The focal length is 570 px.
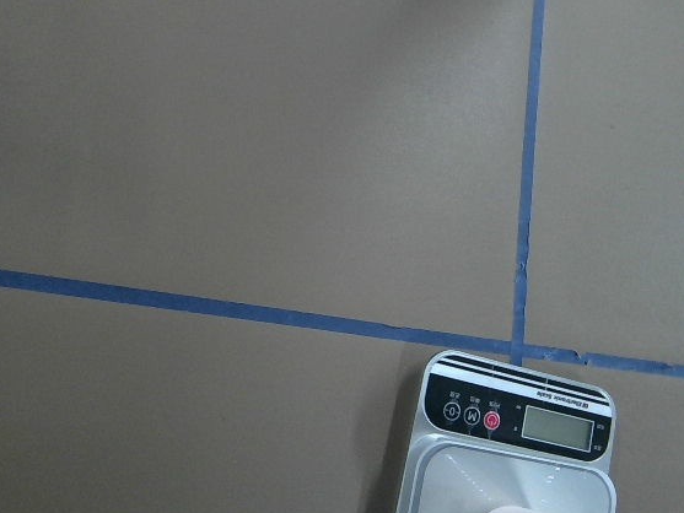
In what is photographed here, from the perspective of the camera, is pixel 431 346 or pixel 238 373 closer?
pixel 238 373

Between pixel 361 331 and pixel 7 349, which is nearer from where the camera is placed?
pixel 7 349

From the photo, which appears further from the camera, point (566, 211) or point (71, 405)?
point (566, 211)

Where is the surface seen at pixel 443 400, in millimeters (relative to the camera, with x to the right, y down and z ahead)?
(67, 94, 375)

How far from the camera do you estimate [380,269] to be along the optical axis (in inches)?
15.61

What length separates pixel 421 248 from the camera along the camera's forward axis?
0.41 metres

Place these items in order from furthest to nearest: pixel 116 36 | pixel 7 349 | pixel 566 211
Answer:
pixel 566 211
pixel 116 36
pixel 7 349

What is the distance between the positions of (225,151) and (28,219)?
0.413 feet

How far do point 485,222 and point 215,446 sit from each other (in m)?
0.24

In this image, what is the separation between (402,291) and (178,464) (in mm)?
181

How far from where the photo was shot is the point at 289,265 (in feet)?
1.25

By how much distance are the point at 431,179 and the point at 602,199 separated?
0.14 metres

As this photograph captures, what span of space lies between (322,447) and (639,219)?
0.30 metres

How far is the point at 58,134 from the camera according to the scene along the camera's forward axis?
1.165 feet

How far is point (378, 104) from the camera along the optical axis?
0.41 m

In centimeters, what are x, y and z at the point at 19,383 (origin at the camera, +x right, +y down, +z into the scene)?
(-18.8, 7.4, 33.4)

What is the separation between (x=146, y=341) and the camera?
0.35 meters

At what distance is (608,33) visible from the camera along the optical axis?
469mm

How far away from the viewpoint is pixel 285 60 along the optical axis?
0.40m

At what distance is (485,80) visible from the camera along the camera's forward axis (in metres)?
0.43

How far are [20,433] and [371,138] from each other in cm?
28.8

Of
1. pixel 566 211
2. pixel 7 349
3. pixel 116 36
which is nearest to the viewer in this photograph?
pixel 7 349

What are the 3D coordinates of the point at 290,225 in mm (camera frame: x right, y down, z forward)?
(-35, -21, 385)
